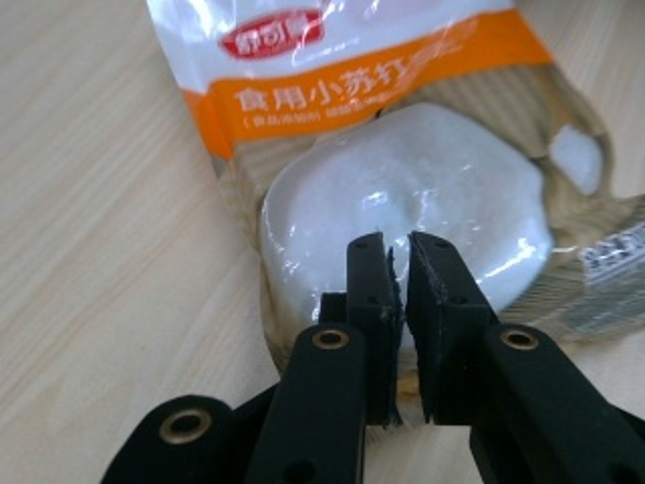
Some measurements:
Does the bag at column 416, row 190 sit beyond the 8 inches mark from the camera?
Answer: no
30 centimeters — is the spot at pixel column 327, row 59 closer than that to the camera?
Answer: yes
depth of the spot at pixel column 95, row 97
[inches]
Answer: The spot at pixel column 95, row 97 sits 8.4 inches from the camera.
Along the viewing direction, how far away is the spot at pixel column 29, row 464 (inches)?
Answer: Looking through the camera, the spot at pixel column 29, row 464 is about 5.6 inches away.
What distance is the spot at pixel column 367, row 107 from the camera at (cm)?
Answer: The spot at pixel column 367, row 107 has a depth from the camera of 17.0 centimeters.
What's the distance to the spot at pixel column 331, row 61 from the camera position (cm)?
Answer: Seen from the camera, the spot at pixel column 331, row 61 lies at a depth of 18.5 centimeters.
